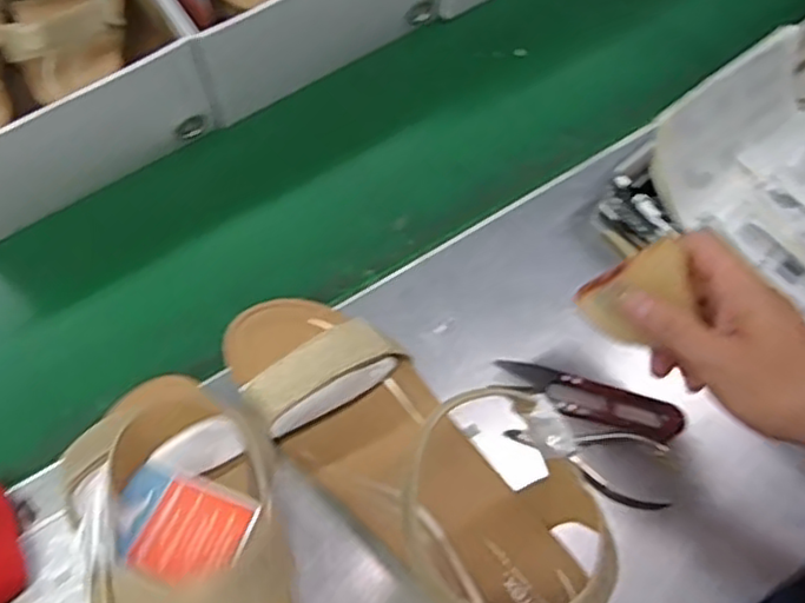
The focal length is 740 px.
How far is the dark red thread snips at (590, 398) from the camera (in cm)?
48.3
